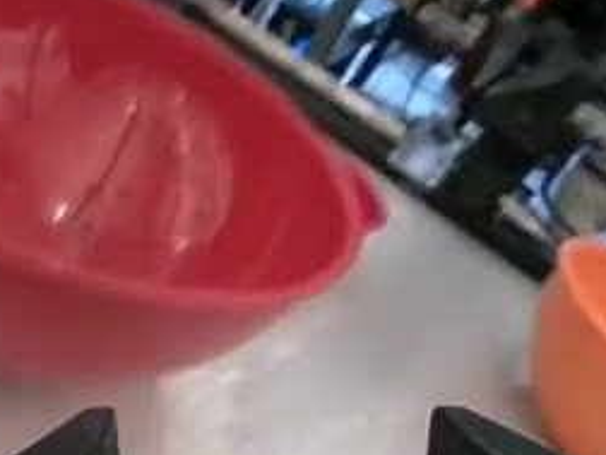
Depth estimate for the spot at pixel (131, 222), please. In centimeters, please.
38.2 cm
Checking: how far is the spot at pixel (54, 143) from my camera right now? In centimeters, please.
38.5 cm
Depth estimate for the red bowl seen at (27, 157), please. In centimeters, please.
37.7 cm
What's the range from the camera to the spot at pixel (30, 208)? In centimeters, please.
37.4 cm
